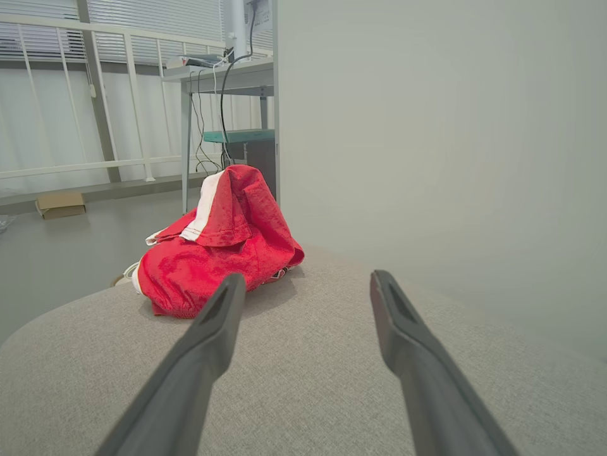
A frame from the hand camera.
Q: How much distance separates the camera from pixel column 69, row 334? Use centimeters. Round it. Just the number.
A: 35
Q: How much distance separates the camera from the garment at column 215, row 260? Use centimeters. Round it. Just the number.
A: 37
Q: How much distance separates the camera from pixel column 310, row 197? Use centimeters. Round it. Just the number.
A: 98
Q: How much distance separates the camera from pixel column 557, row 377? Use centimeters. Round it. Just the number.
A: 29
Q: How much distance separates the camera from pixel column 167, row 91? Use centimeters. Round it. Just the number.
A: 198
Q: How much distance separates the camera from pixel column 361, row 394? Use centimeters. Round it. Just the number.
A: 26
